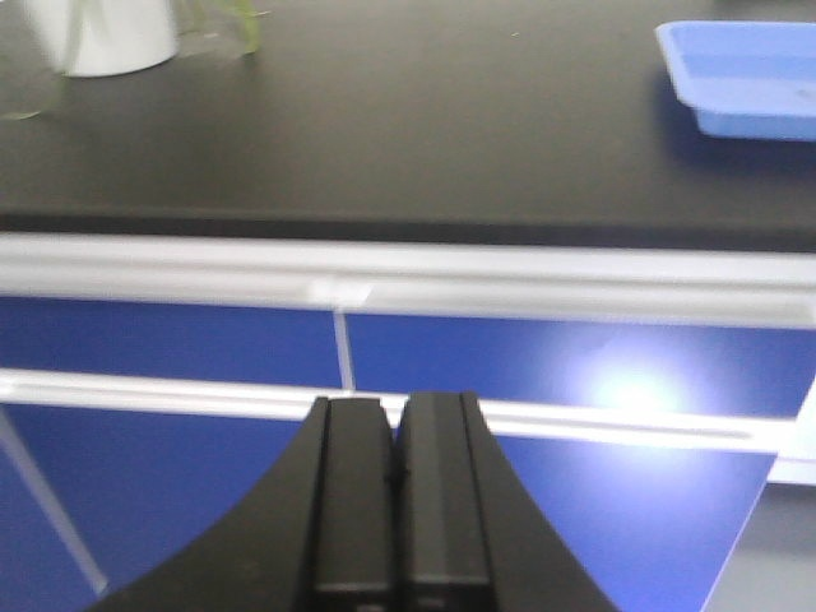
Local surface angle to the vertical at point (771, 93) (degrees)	86
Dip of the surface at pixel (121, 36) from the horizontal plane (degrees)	79
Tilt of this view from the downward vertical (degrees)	51
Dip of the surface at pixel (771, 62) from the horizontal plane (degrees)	37
